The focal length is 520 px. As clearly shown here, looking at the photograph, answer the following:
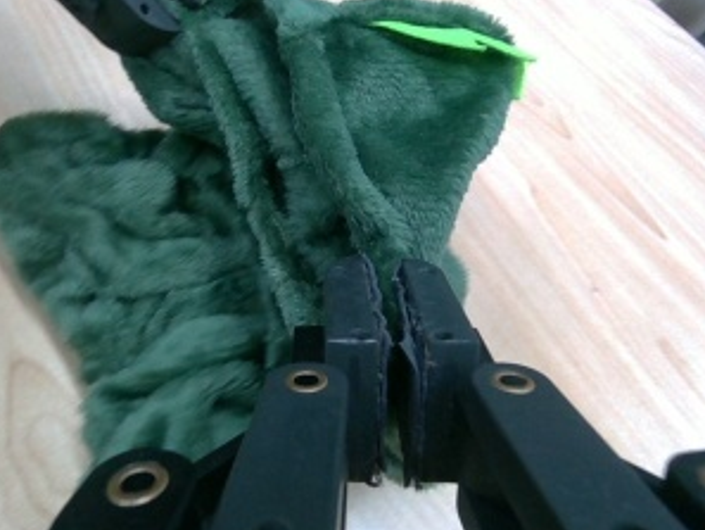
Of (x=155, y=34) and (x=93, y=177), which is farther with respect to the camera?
(x=93, y=177)

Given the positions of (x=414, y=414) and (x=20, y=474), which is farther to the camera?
(x=20, y=474)

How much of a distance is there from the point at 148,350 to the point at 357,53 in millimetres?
104

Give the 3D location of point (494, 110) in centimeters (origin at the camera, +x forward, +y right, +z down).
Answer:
(12.1, 3.3, -3.6)

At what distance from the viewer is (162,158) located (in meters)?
0.175

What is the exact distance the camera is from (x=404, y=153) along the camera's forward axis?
0.370 ft

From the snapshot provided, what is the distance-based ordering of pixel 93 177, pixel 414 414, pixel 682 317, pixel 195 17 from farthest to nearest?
1. pixel 682 317
2. pixel 93 177
3. pixel 195 17
4. pixel 414 414

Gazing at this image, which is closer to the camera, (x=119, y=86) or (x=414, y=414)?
(x=414, y=414)

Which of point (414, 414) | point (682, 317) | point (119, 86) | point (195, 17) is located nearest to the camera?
point (414, 414)

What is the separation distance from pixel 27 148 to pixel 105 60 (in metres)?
0.082

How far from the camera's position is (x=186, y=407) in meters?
0.138

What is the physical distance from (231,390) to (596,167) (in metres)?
0.233

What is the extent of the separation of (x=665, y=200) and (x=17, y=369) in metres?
0.309

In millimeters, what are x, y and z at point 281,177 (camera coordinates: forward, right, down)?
(124, -17, -21)

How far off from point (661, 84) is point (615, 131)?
0.076 meters

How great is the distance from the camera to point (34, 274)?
0.540ft

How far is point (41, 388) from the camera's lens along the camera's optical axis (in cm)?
15.5

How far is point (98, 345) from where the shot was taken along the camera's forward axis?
0.518 ft

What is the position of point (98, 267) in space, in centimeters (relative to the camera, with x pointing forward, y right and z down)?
(16.2, -8.1, 0.1)

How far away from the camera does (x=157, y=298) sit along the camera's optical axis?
0.535 feet

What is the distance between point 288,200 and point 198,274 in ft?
0.200

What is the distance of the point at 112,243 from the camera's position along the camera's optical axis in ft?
0.541

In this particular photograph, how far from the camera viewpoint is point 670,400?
21.8 cm
